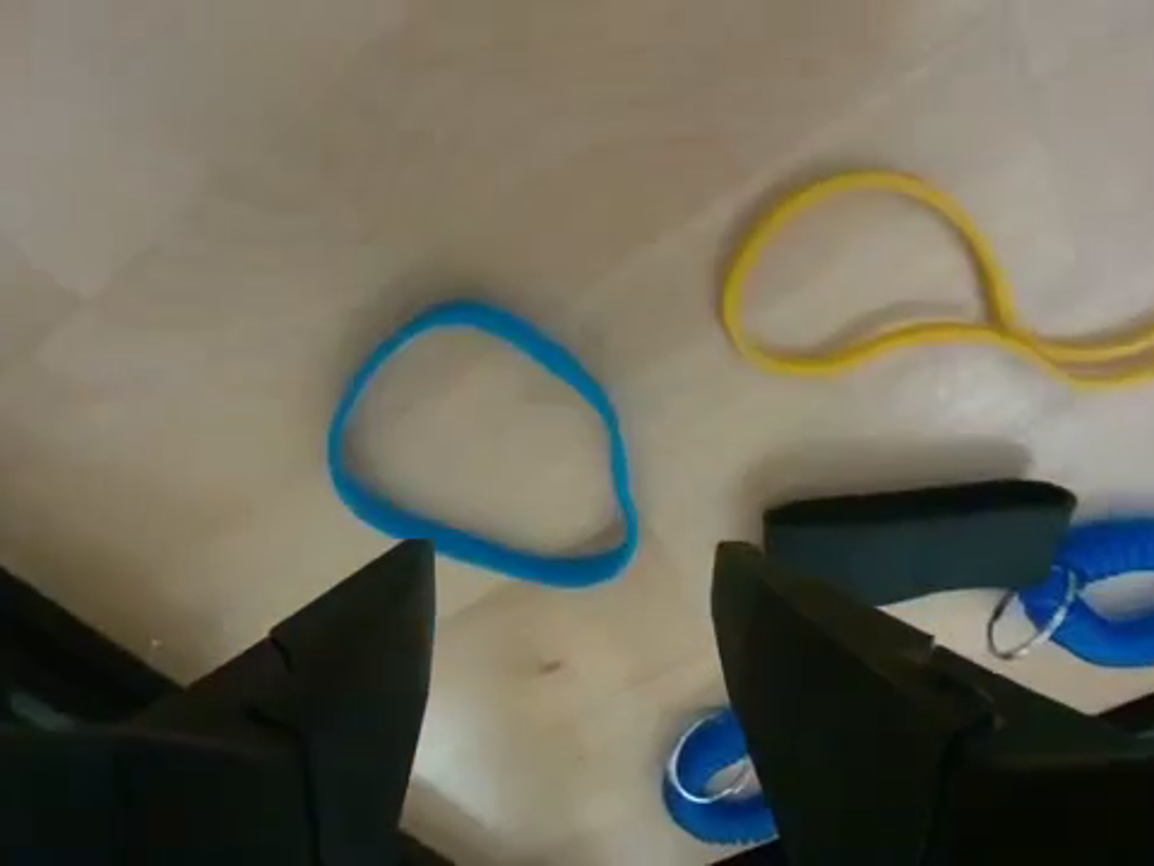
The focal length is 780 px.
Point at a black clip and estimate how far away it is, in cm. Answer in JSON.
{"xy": [919, 530], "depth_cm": 14.7}
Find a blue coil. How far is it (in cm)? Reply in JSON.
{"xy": [1145, 590], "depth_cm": 17.4}
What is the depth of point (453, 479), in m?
0.145
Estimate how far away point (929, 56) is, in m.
0.109
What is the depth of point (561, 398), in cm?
13.7
